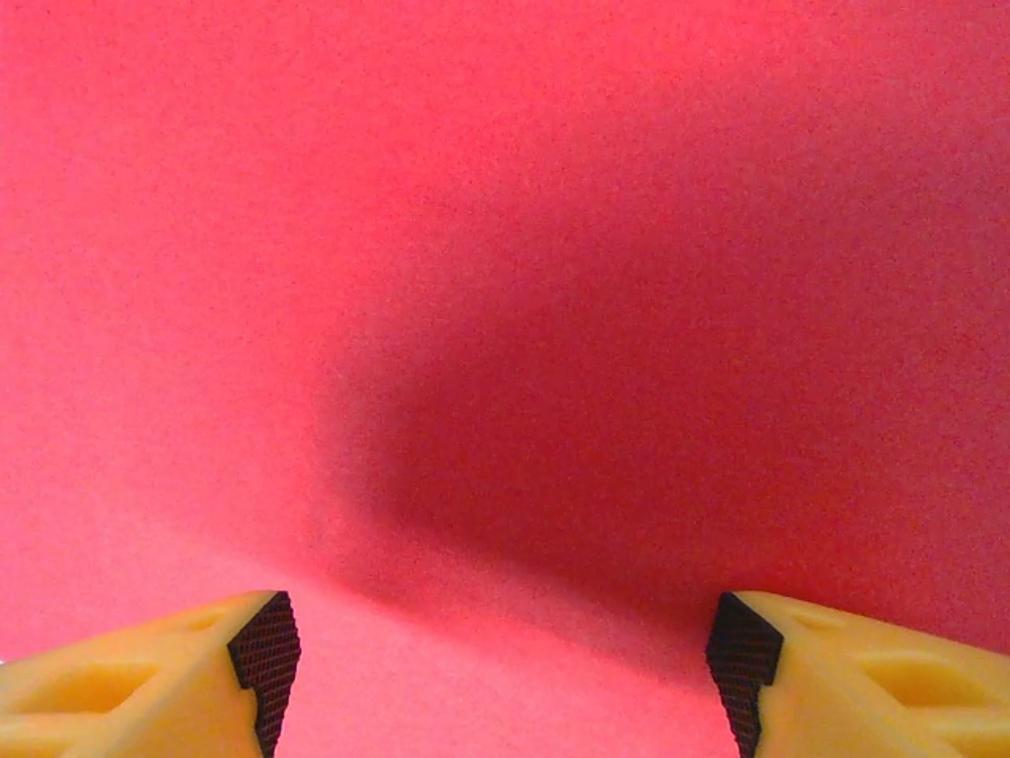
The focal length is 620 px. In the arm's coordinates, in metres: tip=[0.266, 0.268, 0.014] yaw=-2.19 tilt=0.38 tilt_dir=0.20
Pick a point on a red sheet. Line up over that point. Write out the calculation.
Red sheet: at (499, 330)
Spot straight below the gripper: (521, 595)
Gap right in the picture ≈ -0.003 m
Gap up in the picture ≈ 0.042 m
Picture right, in the arm's axes = (cos(yaw), sin(yaw)) = (cos(-2.19), sin(-2.19)) = (-0.580, -0.814)
Picture up, in the arm's axes = (-sin(yaw), cos(yaw)) = (0.814, -0.580)
Move = gap right × picture right + gap up × picture up = -0.003 × (-0.580, -0.814) + 0.042 × (0.814, -0.580) = (0.036, -0.022) m
Goal = tip + move = (0.266, 0.268) + (0.036, -0.022) = (0.302, 0.246) m
Distance to move = √(0.036² + (-0.022)²) = 0.042 m
Lined up before moving (within 0.02 m)? 0.042 ≥ 0.02, so no
